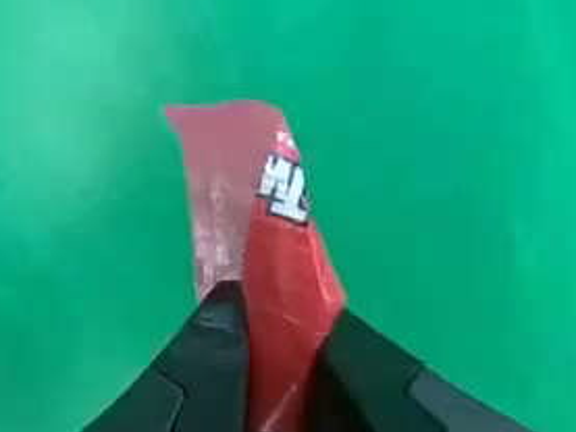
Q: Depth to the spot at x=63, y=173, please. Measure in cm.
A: 14.1
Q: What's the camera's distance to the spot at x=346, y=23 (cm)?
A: 14.8
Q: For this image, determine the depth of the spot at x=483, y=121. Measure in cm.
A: 15.2
